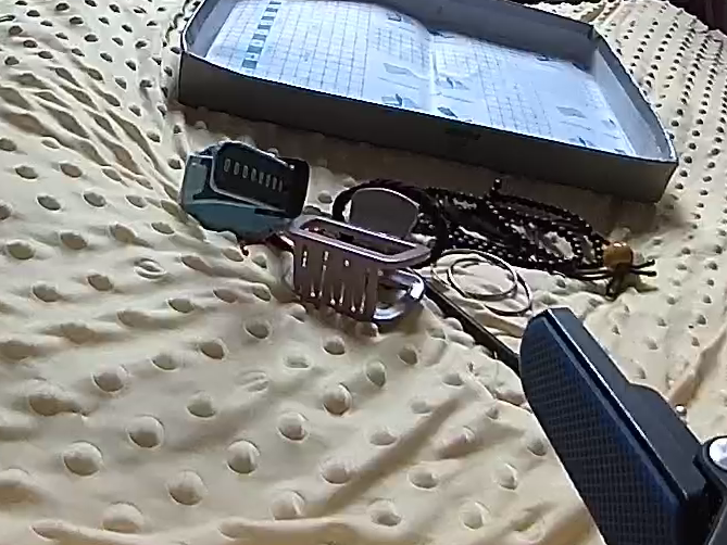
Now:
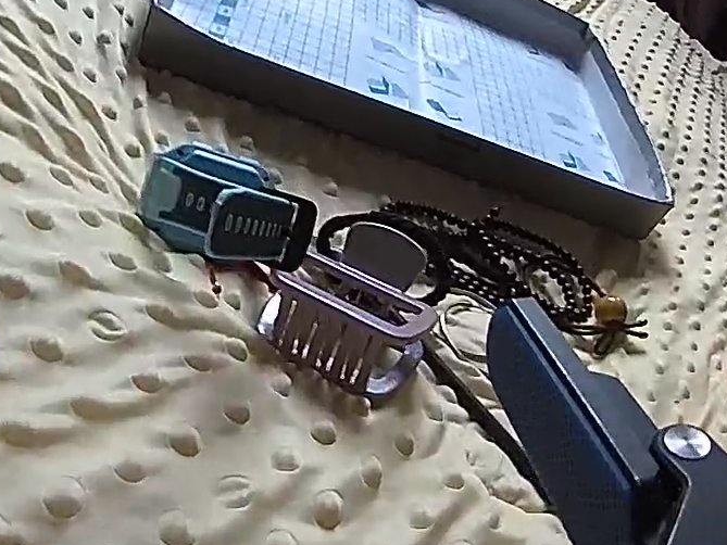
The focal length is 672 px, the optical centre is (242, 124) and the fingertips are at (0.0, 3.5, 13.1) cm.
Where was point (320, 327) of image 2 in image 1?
[328, 269]
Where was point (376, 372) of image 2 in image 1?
[381, 304]
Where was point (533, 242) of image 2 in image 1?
[541, 210]
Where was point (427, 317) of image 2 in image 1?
[421, 253]
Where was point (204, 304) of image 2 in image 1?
[232, 258]
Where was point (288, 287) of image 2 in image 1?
[297, 237]
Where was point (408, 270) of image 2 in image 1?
[405, 220]
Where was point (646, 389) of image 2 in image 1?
[656, 317]
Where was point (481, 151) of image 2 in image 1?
[486, 136]
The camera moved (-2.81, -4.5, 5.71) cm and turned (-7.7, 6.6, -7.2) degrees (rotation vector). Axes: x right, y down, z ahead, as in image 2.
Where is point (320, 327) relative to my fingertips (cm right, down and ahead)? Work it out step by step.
Match in image 1: (328, 269)
Lens distortion: small
Corrected for the turn = (328, 269) rotated by (7.7, -6.6, 7.2) degrees = (237, 181)
Parallax in y = 181 − 327 = -146 px
Pixels from centre = 181 − 124 = 57 px
Depth = (focal length × move down − pixels from centre × move ahead) ÷ parallax = (672 × (-4.5) − 57 × 5.71) ÷ (-146) = (-3024 − 325.47) ÷ (-146) = -3349.47 ÷ (-146) = 22.9 cm
Right of the camera ≈ 2.8 cm
Down from the camera ≈ 7.2 cm
From the fingertips = (right, down, depth) − fingertips = (2.8, 7.2, 22.9) − (0.0, 3.5, 13.1) = (2.8, 3.7, 9.8) cm
Is that point where the fingertips would close? no
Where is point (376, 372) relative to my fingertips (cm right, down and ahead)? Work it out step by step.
Match in image 1: (381, 304)
Lens distortion: significant, but it mostly cancels in the depth
Corrected for the turn = (381, 304) rotated by (7.7, -6.6, 7.2) degrees = (282, 219)
Parallax in y = 219 − 372 = -153 px
Pixels from centre = 219 − 124 = 95 px
Depth = (focal length × move down − pixels from centre × move ahead) ÷ parallax = (672 × (-4.5) − 95 × 5.71) ÷ (-153) = (-3024 − 542.45) ÷ (-153) = -3566.45 ÷ (-153) = 23.3 cm
Right of the camera ≈ 5.0 cm
Down from the camera ≈ 9.2 cm
From the fingertips = (right, down, depth) − fingertips = (5.0, 9.2, 23.3) − (0.0, 3.5, 13.1) = (5.0, 5.7, 10.2) cm
Is that point where the fingertips would close? no
